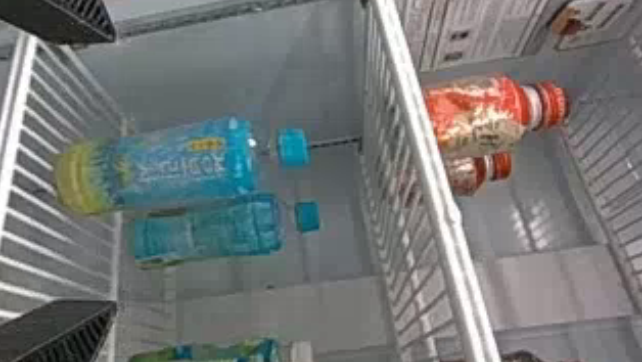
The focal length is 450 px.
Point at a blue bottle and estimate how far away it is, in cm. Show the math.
Location: (180, 166)
Edges: (57, 187), (307, 145)
Size in the image = √((307 - 57)² + (187 - 145)²) = 254 px
Real size ≈ 20.6 cm
Distance = focal length × real size / size in the image = 450 × 20.6 / 254 = 36.5 cm
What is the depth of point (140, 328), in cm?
53.3
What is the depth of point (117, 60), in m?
0.442
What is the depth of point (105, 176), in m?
0.357
